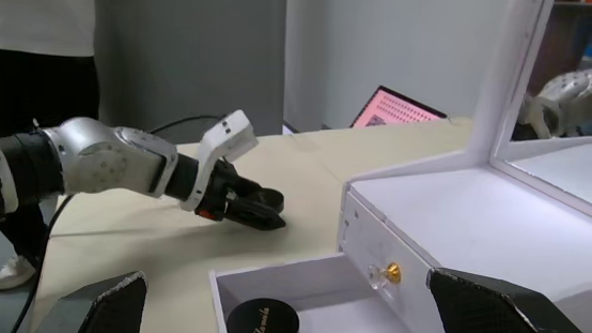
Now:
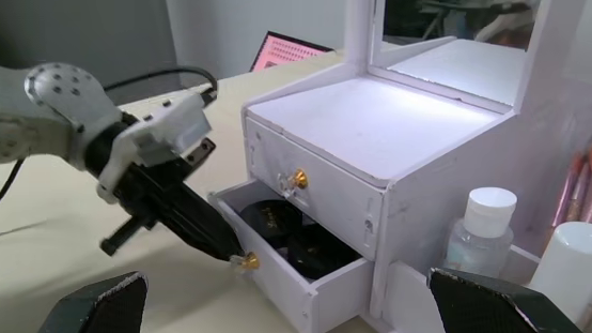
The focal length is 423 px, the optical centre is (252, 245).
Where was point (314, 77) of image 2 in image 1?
[428, 161]
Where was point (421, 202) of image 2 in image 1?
out of view
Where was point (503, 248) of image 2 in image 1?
out of view
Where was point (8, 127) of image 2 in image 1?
[115, 164]
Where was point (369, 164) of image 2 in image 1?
hidden
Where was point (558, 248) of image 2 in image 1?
out of view
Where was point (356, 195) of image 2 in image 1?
hidden
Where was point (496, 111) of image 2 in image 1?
out of view
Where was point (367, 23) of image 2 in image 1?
[499, 114]
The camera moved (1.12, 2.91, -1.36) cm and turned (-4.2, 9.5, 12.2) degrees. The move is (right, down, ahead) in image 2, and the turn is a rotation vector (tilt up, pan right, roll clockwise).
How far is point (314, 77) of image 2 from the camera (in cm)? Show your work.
In image 1: (428, 161)
Lens distortion: small
With the camera's turn undone = (428, 161) rotated by (4.2, -9.5, -12.2) degrees = (330, 106)
Disparity in y = 106 − 77 = 29 px
Pixels from centre = 106 − 245 = -139 px
Depth = (focal length × move down − pixels from centre × move ahead) / disparity = (423 × 2.91 − (-139) × (-1.36)) / 29 = (1230.93 − 189.04) / 29 = 1041.89 / 29 = 35.9 cm
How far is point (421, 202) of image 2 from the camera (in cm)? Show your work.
In image 1: out of view, so can't triangulate
Depth ≈ 24.7 cm
